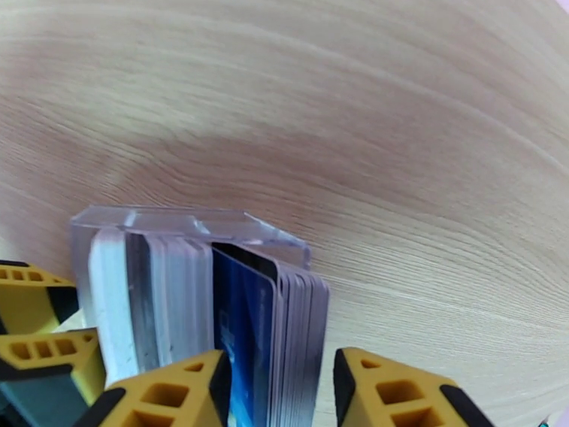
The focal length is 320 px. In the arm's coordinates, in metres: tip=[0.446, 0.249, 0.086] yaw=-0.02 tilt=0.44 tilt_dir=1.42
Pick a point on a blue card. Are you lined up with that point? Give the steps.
Blue card: pixel (244, 292)
Where the gripper would land: (286, 363)
Error right in the image: about -0.012 m
Error up in the image: about 0.023 m
Image right, in the arm's axes = (cos(yaw), sin(yaw)) = (cos(-0.02), sin(-0.02)) = (1.000, -0.020)
Image up, in the arm's axes = (-sin(yaw), cos(yaw)) = (0.020, 1.000)
Move = error right * image right + error up * image up = -0.012 * (1.000, -0.020) + 0.023 * (0.020, 1.000) = (-0.012, 0.023) m
New position = tip + move = (0.446, 0.249) + (-0.012, 0.023) = (0.434, 0.272) m
Distance to move = sqrt((-0.012)^2 + 0.023^2) = 0.026 m
Lined up (within 0.02 m)? 0.026 >= 0.02, so no
